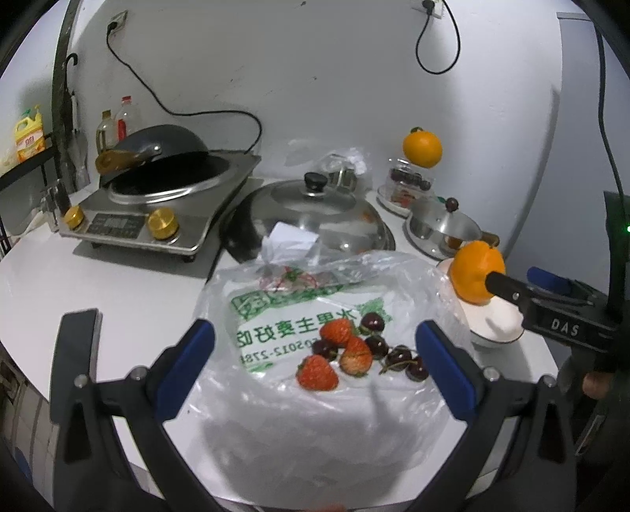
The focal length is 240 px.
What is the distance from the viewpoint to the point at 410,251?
17.12 inches

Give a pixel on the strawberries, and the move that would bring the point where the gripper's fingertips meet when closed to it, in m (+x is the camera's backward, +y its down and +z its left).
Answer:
(355, 357), offset (-0.085, 0.064, -0.040)

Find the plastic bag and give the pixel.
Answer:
(315, 394)

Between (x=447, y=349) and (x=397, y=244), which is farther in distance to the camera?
(x=397, y=244)

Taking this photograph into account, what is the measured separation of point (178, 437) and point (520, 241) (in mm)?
824

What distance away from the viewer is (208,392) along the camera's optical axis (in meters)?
0.18

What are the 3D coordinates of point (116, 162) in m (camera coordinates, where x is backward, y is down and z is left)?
(-0.199, -0.109, 0.233)

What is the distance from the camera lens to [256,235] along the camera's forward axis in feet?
1.16

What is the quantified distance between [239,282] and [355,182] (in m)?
0.43

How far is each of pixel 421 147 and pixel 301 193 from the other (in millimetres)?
299

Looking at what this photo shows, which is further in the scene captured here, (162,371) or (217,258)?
(217,258)

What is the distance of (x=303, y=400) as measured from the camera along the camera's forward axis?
198 millimetres

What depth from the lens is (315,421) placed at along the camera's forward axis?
0.18 m

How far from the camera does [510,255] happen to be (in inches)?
21.38

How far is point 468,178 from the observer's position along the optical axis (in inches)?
24.91

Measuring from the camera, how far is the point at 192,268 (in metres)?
0.33

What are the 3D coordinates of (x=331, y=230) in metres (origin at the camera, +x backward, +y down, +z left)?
(-0.359, -0.036, -0.026)

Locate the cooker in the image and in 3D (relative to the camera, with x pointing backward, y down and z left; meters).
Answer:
[158, 213], at (-0.258, -0.053, 0.198)

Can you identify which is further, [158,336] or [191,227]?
[191,227]

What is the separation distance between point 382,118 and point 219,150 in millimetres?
466

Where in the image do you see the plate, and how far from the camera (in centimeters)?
[496, 327], 28.0 centimeters
